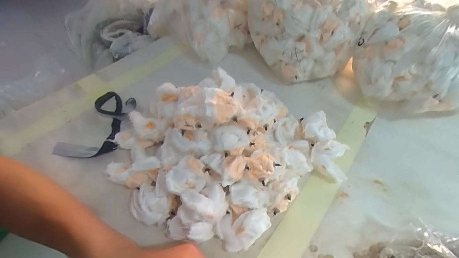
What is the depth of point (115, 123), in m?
0.415
